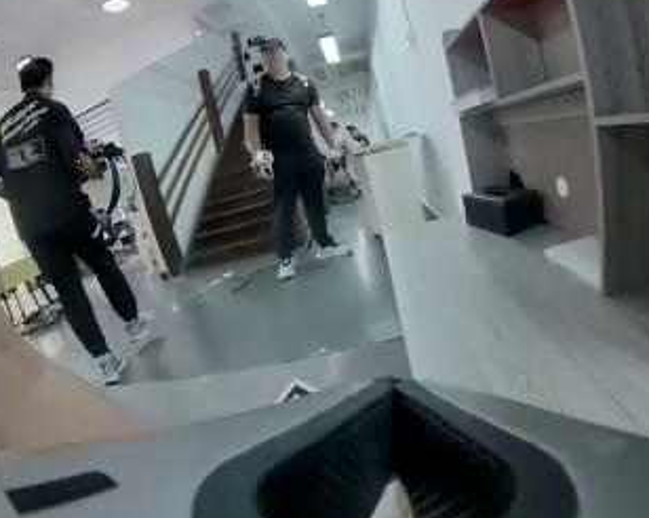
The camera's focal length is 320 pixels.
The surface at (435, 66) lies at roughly 1.38 meters from the camera.
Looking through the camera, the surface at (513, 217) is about 0.71 meters away.
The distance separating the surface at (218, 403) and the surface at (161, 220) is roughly 2.53 meters.
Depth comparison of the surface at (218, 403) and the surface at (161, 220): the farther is the surface at (161, 220).
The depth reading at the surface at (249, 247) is 3.41 meters.
